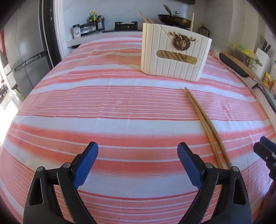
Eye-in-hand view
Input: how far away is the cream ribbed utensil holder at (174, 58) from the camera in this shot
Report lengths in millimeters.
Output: Looks like 202 mm.
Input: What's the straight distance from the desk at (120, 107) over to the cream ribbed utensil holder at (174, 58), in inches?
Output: Roughly 6.2 in.
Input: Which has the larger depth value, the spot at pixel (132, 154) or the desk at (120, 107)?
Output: The farther one is the desk at (120, 107).
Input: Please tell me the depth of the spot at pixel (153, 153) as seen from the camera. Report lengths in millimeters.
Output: About 123 mm.
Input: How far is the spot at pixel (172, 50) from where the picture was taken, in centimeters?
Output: That's 18.7 cm.
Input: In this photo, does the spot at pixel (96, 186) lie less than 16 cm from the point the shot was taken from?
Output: yes
